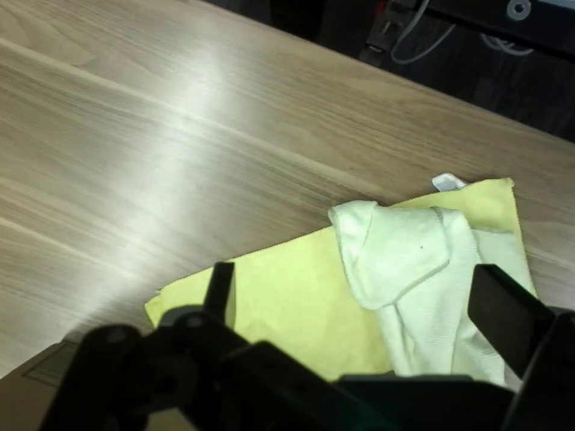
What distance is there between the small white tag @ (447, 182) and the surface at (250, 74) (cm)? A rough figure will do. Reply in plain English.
roughly 22 centimetres
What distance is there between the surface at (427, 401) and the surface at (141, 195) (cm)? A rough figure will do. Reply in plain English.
roughly 40 centimetres
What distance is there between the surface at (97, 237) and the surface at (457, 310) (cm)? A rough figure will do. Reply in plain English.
roughly 36 centimetres
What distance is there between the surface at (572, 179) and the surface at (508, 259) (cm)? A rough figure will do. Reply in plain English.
roughly 11 centimetres
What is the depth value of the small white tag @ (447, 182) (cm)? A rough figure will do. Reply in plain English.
Looks like 44 centimetres.
